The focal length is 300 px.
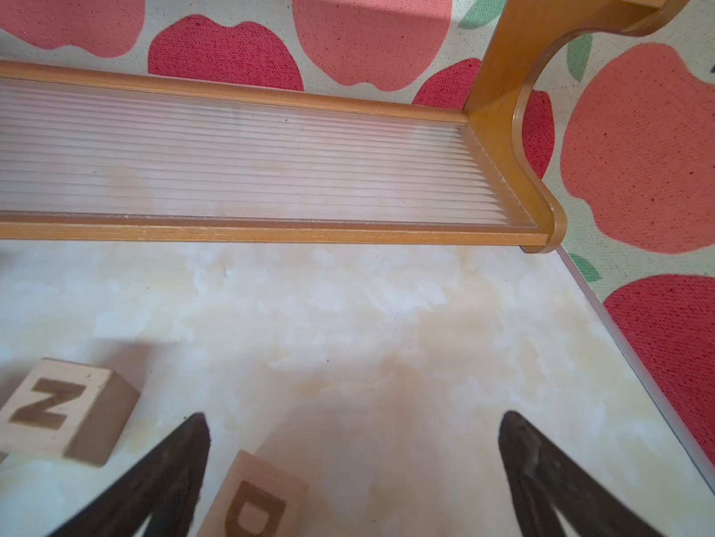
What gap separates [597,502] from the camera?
0.063 m

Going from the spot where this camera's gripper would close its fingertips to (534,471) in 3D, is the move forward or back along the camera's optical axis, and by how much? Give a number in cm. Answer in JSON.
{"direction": "back", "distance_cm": 1.8}

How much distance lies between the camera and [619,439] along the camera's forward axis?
0.179m

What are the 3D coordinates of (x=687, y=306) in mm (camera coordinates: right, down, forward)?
(257, 28, 241)

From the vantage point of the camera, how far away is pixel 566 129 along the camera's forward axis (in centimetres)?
34.1

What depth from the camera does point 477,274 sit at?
0.769ft

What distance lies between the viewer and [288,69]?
0.368m

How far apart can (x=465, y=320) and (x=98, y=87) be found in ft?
1.231

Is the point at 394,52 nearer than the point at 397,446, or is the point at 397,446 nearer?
the point at 397,446

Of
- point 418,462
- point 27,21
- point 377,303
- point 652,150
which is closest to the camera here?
point 418,462

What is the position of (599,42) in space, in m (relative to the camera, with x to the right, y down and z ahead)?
(0.244, -0.212, 0.302)

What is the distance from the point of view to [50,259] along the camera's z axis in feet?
0.578

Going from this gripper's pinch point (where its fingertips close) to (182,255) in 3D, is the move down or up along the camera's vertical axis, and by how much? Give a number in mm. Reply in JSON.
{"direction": "up", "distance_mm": 57}

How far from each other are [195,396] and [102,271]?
98 millimetres

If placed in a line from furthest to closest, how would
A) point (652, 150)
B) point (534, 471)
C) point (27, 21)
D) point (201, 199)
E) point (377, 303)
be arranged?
point (27, 21) > point (652, 150) > point (201, 199) > point (377, 303) > point (534, 471)

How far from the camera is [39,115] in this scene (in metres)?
0.245

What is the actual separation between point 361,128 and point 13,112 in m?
0.304

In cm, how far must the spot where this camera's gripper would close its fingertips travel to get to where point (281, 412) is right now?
7.0

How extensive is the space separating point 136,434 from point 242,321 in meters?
0.067

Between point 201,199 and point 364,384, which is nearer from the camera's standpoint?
point 364,384

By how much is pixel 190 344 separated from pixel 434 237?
6.86 inches

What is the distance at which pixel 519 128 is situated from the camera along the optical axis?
27.0 cm

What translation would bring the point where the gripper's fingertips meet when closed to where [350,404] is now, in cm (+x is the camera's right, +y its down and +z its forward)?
(-0.2, 1.9, 6.5)

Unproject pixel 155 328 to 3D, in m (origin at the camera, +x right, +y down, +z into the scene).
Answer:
(-0.112, 0.031, 0.165)

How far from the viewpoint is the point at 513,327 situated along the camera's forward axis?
0.696ft

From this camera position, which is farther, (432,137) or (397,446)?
(432,137)

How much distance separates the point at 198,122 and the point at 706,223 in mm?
427
